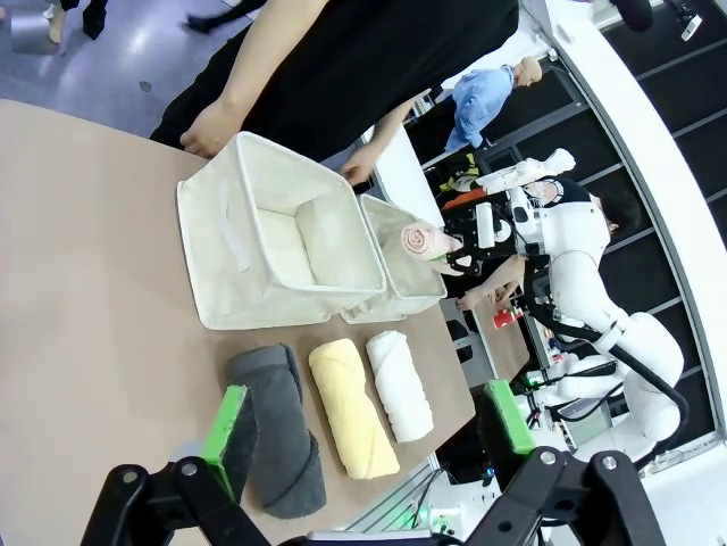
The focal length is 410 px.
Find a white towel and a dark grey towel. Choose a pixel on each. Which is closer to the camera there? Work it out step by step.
White towel: at (398, 381), depth ≈ 73.7 cm
Dark grey towel: at (286, 474), depth ≈ 41.8 cm
Depths: 41.8 < 73.7
Closer to the camera: dark grey towel
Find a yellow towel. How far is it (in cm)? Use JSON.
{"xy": [367, 454], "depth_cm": 56.3}
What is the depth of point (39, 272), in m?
0.32
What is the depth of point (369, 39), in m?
0.60
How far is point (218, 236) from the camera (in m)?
0.49
